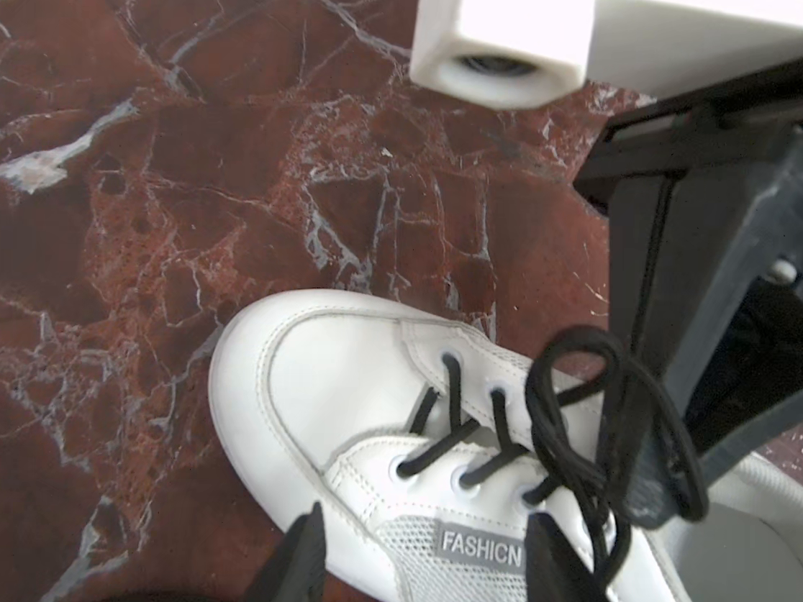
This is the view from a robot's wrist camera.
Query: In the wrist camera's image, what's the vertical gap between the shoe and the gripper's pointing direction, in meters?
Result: down by 0.05
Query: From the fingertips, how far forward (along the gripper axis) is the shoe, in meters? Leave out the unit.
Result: 0.04
